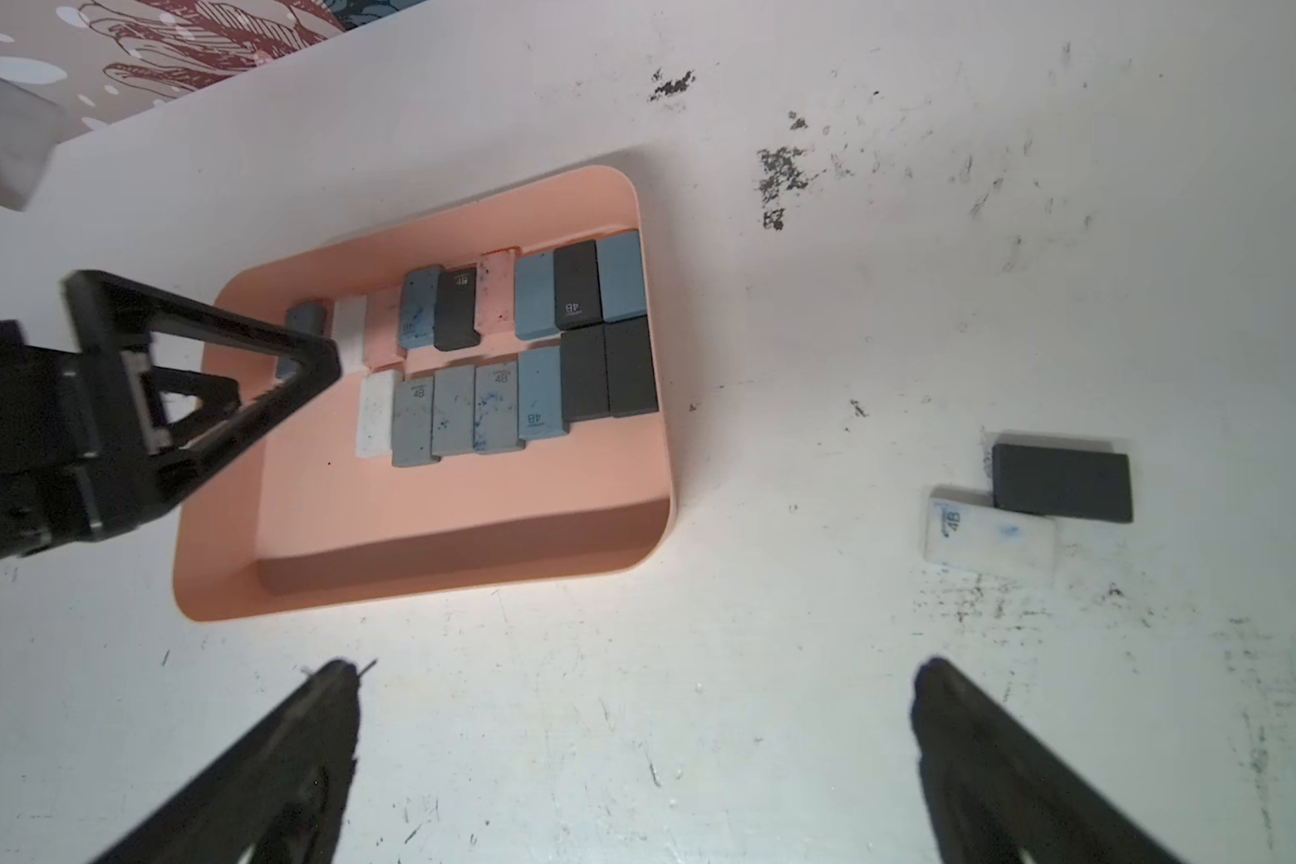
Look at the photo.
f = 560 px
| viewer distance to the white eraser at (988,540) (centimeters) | 22.3 |
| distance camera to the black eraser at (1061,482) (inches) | 8.7 |
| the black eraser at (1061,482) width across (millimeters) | 25 |
